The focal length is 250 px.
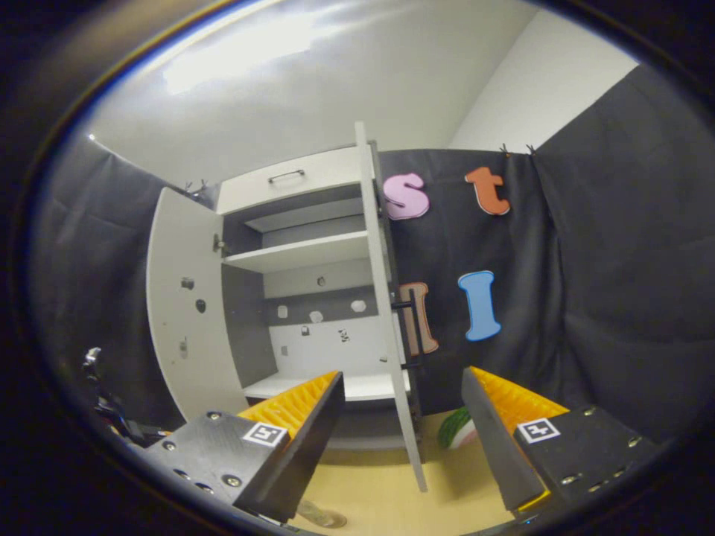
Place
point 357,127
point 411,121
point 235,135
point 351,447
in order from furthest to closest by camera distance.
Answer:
point 411,121 → point 235,135 → point 351,447 → point 357,127

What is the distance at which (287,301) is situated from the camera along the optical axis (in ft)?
2.790

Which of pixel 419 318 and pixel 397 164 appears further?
pixel 397 164

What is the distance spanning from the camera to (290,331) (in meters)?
0.831

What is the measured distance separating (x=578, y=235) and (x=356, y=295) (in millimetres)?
959

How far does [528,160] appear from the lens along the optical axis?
914mm

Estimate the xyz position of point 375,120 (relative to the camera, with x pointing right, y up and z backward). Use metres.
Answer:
(0.114, 1.839, -2.158)

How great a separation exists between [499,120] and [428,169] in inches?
53.62

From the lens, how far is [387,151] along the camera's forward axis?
1.026 meters

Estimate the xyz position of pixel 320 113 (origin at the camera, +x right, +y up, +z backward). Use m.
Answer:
(-0.468, 1.788, -1.968)

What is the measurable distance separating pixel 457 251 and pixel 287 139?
7.944ft

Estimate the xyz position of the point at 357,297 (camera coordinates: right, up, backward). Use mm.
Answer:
(-3, -115, -823)

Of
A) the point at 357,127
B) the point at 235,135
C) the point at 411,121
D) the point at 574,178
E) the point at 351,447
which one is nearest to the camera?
the point at 357,127

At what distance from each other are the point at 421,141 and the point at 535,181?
7.060 feet

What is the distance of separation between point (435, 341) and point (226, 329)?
724mm

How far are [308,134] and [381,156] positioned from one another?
1.780m

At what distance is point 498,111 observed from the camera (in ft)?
4.585

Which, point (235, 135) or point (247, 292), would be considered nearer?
point (247, 292)

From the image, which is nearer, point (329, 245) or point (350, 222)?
point (329, 245)

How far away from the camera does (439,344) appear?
0.831 metres

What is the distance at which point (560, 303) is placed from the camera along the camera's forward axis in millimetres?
744

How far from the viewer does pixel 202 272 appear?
1.736 feet

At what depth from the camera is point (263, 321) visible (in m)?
0.805
